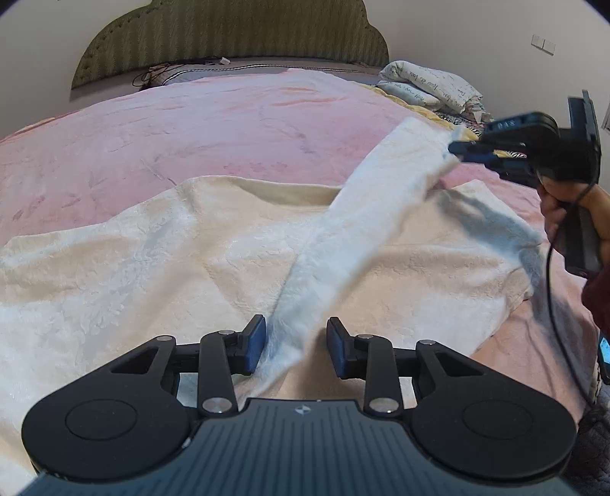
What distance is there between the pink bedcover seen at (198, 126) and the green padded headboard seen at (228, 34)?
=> 125.2cm
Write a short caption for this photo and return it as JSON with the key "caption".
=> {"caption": "A gripper and a hand-held device hold up a white cloth over a bed"}
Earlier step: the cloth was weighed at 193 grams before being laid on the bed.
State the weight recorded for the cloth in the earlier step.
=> The cloth was recorded as weighing 193 grams.
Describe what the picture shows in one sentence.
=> A black two-fingered gripper in the foreground and a hand-held black device on the right stretch a white cloth between them above a bed with cream and pink covers.
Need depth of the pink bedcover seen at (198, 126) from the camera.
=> 36.2cm
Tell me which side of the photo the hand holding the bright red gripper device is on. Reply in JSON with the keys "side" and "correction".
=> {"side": "right", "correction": "The device in the hand is black, not bright red."}
